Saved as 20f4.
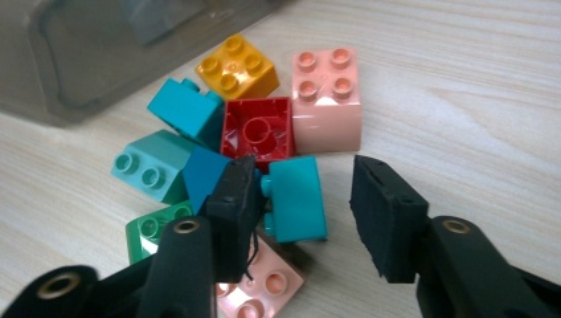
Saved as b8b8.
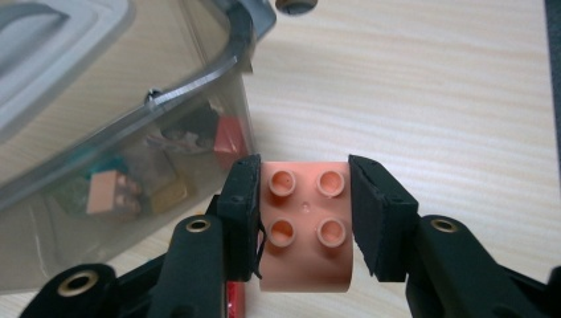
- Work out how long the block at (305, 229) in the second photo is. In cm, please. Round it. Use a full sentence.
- In real life, the block at (305, 229) in the second photo is about 4 cm long.
